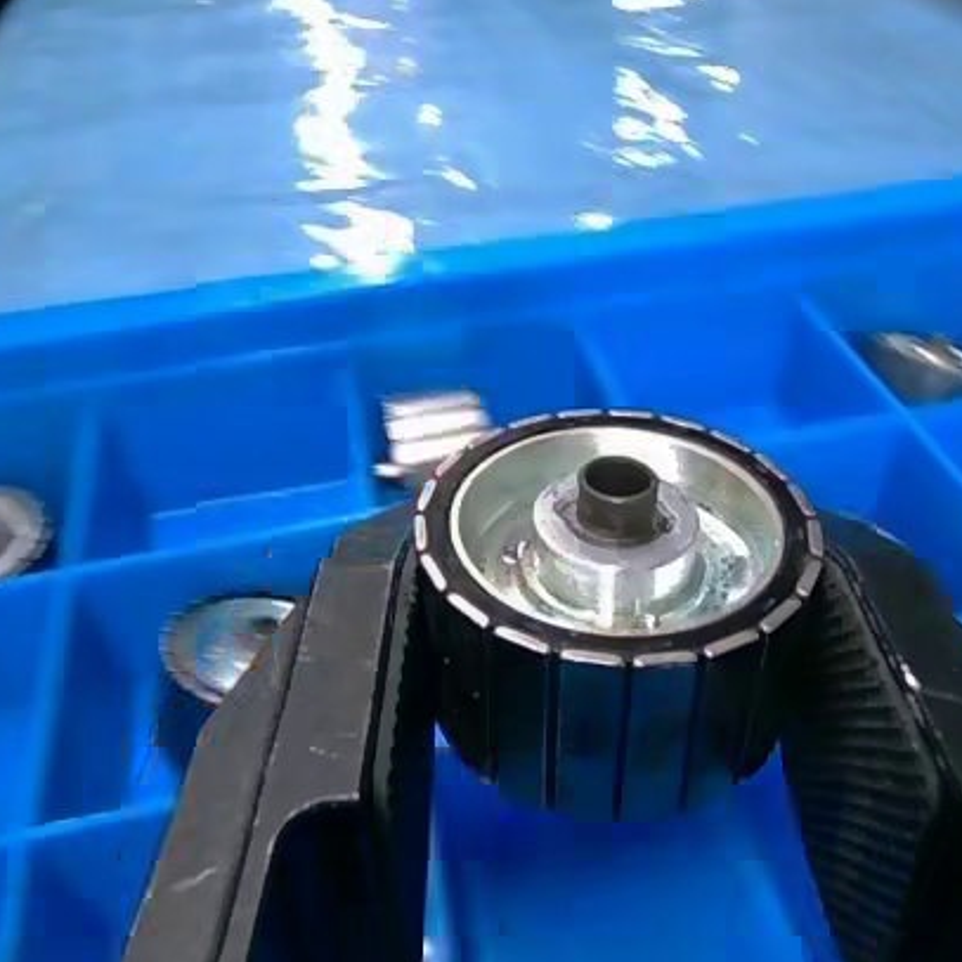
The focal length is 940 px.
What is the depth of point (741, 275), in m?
0.20
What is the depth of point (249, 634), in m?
0.16
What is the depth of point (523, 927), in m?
0.14
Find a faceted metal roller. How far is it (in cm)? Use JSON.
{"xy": [622, 563], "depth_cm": 7.8}
